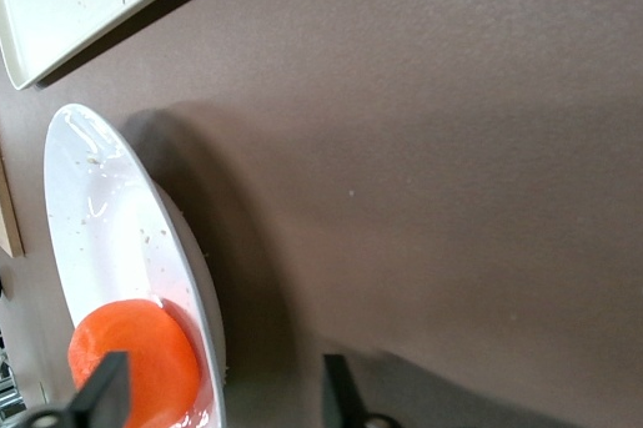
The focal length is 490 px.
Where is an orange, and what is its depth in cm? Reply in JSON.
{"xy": [135, 326], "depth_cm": 25.2}
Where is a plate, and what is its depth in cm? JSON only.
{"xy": [124, 242], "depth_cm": 31.8}
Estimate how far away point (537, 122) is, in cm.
10.6
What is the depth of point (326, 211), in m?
0.166
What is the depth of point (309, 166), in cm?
16.8
